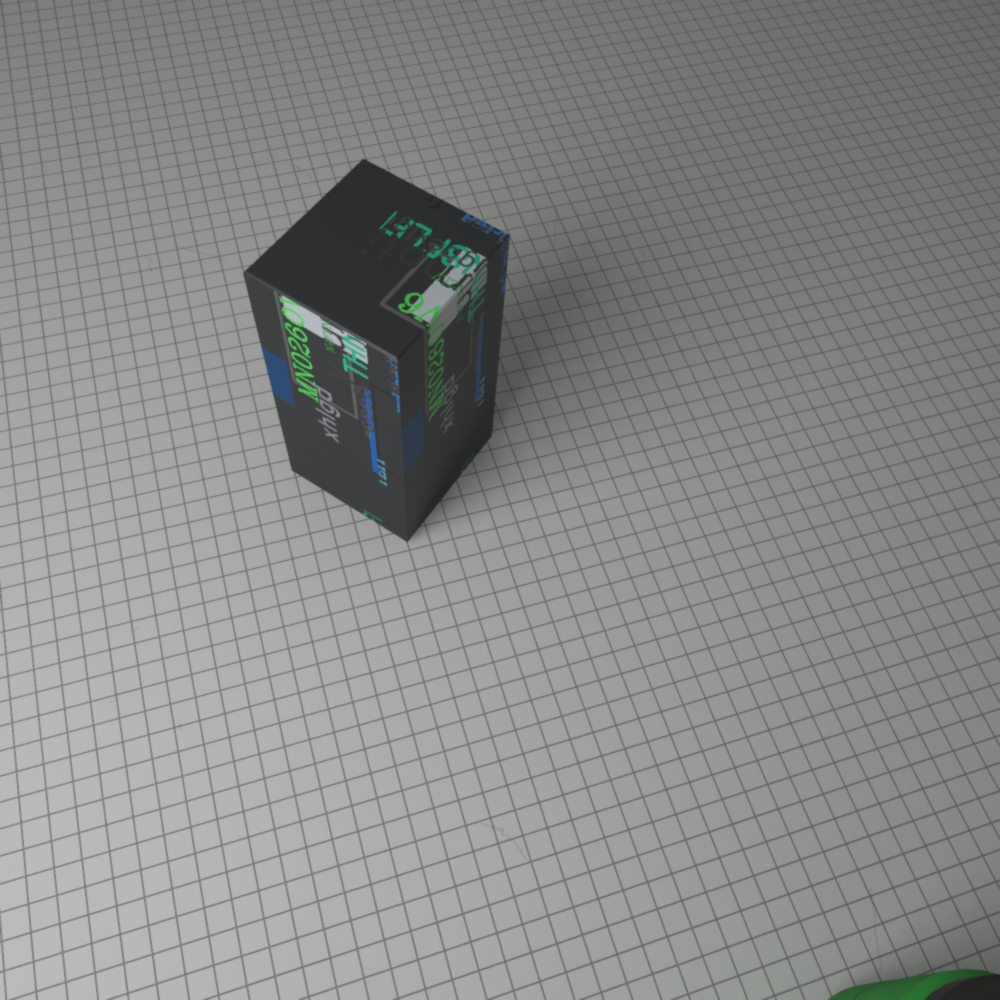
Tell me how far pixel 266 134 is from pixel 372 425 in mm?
274

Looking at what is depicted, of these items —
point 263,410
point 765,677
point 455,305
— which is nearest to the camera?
point 455,305

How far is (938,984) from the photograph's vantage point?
0.295 meters

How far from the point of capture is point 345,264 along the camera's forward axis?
0.347m

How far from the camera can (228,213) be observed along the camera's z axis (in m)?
0.536

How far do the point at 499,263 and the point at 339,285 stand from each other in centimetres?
6.1

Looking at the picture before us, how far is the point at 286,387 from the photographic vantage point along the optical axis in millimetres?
395

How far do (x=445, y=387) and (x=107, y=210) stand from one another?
0.264m

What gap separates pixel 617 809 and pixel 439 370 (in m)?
0.185

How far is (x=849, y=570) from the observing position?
0.453 metres

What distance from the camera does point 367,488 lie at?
1.396 feet

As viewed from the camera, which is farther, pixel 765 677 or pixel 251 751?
pixel 765 677

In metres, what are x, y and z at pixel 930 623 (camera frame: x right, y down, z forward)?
(0.190, 0.055, 0.442)

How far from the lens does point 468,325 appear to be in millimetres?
370

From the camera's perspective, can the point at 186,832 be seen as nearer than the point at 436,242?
No

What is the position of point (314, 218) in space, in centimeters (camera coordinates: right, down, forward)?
(-6.6, -10.0, 35.7)

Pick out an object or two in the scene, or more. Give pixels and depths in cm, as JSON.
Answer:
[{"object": "box", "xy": [382, 342], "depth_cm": 33.2}]

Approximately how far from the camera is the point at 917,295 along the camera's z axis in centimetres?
53.5
